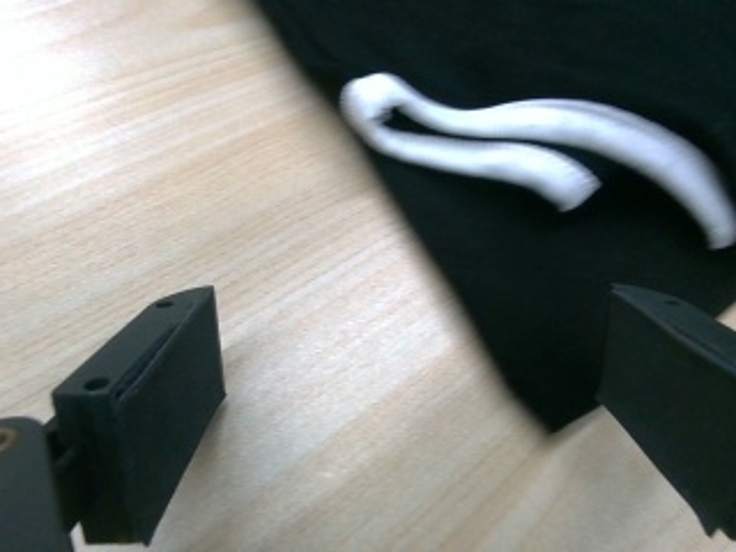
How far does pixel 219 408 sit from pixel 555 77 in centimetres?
14.9

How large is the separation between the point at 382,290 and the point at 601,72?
0.384 ft

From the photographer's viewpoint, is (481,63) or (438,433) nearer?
(438,433)

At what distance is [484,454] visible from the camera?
111mm

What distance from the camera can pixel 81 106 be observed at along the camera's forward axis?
14.8cm

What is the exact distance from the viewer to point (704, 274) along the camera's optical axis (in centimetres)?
13.5

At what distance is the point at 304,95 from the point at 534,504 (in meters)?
0.134

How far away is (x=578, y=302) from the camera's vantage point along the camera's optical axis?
0.396ft

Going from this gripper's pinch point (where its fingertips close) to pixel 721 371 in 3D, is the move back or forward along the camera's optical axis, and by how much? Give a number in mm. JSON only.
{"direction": "back", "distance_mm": 46}

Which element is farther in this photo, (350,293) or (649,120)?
(649,120)

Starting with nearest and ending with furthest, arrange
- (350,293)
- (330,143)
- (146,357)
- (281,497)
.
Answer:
(146,357) → (281,497) → (350,293) → (330,143)

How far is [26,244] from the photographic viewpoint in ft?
0.405

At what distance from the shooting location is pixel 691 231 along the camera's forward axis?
0.146 metres

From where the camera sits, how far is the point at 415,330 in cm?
12.4

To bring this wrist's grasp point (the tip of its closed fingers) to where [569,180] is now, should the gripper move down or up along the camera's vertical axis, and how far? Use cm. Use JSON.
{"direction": "up", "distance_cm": 3.3}

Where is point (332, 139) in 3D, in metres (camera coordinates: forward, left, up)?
(0.153, 0.011, 0.042)

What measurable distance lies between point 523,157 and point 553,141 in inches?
0.63

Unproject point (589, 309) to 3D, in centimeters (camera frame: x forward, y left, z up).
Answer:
(12.0, -5.4, -0.8)

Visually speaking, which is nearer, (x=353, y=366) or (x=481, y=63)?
(x=353, y=366)

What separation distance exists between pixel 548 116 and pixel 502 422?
9.1cm

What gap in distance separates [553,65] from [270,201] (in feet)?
0.363

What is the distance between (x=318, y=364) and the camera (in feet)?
0.383

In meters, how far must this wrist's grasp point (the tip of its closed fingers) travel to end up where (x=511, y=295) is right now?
0.025

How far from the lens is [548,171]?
135 millimetres

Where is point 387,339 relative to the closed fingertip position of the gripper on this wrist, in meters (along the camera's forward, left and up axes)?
(0.009, 0.005, -0.008)

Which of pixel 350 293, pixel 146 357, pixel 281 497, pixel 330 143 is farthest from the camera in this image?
pixel 330 143

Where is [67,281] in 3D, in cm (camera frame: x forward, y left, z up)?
(12.0, 7.2, -0.1)
